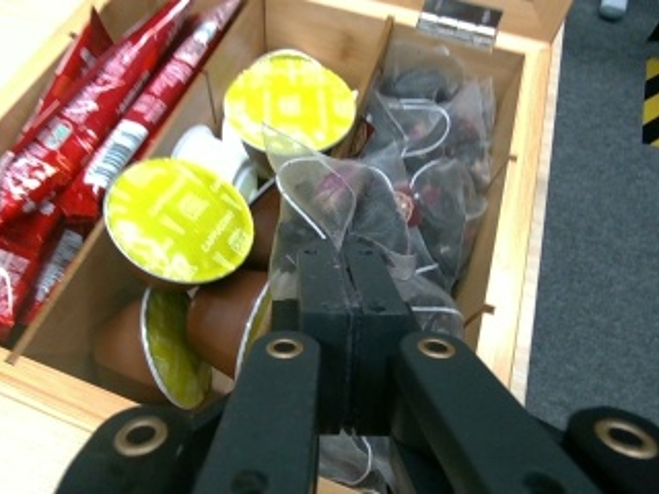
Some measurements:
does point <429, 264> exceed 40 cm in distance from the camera No
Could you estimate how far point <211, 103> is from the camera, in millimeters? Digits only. 214
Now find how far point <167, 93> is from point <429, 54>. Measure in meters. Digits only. 0.134
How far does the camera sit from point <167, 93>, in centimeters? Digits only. 19.3
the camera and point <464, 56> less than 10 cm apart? No
